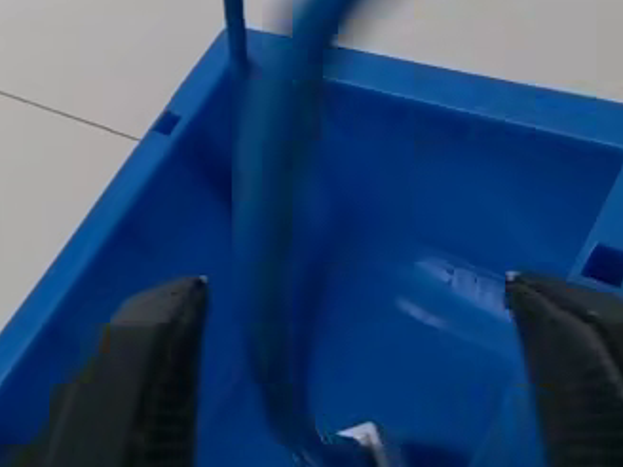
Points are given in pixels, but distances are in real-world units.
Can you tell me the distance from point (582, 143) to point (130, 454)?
0.429 feet

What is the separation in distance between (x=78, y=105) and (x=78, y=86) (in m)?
0.013

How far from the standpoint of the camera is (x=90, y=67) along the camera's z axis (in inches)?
14.95

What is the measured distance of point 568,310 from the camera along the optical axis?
0.275 ft

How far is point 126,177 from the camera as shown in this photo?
0.690ft

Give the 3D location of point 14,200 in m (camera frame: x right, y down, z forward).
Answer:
(-0.140, -0.016, 0.348)

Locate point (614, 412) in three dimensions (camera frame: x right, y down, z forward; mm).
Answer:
(28, 17, 71)

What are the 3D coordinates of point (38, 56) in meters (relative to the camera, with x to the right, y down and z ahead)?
(-0.148, -0.096, 0.401)

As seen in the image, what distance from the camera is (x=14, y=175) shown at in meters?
0.357

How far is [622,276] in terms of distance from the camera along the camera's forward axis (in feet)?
0.480

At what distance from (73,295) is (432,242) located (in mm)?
109

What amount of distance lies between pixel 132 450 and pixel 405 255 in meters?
0.183

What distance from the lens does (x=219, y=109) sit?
21.9 cm

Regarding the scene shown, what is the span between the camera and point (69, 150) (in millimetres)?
352

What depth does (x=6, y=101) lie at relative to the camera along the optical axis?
391mm

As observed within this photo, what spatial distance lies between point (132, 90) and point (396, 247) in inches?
7.01

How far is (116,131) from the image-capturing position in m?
0.347
